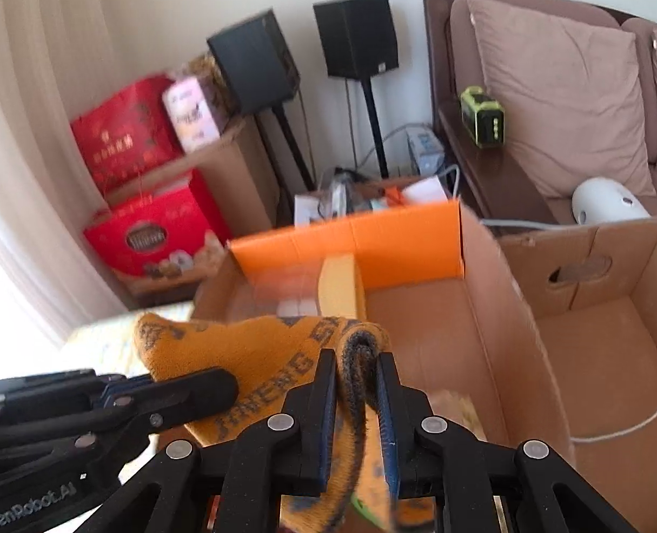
Out of point (242,21) and point (450,458), which is closer in?
A) point (450,458)
B) point (242,21)
A

What's the distance between point (99,88) and point (450,458)?
A) 1040 millimetres
B) 2161 millimetres
C) 4489 millimetres
A

Estimate the camera's range to point (125,309).
A) 662 millimetres
B) 1083 millimetres
A

Which one is more distant from the lens: point (99,88) or point (332,284)?
A) point (332,284)
B) point (99,88)
B

Point (332,284) to point (125,309), how far?
A) 608 millimetres
B) 414 millimetres
A

Estimate the distance between the camera and point (608,248).
A) 275 millimetres
B) 409 millimetres
A

